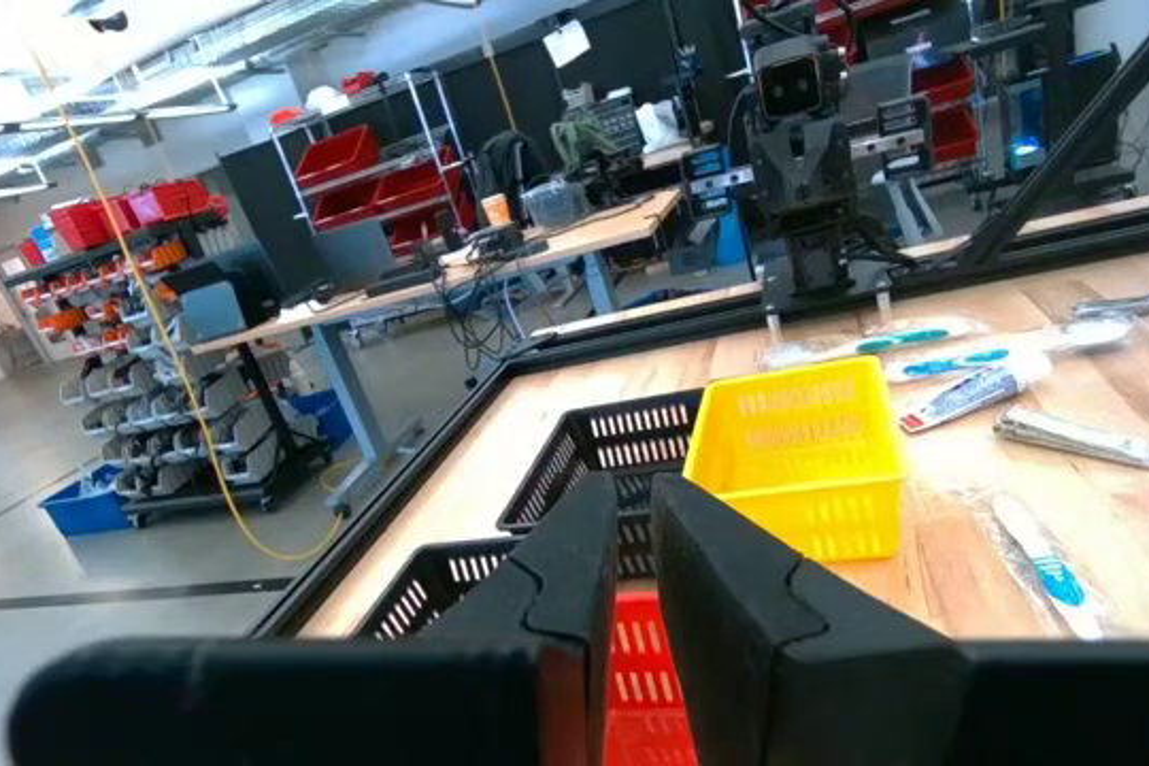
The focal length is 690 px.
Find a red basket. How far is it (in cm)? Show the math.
Position in the image: (345, 152)
Edges: (297, 169), (375, 143)
Size in pixels = √((375 - 297)² + (169 - 143)²) = 82 px
True size ≈ 59.7 cm
Depth = focal length × true size / size in pixels = 690 × 59.7 / 82 = 502.4 cm
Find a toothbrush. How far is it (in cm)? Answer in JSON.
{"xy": [1064, 592], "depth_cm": 29.4}
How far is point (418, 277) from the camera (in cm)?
237.5
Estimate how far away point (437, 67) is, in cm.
464.1
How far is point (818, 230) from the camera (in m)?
0.681
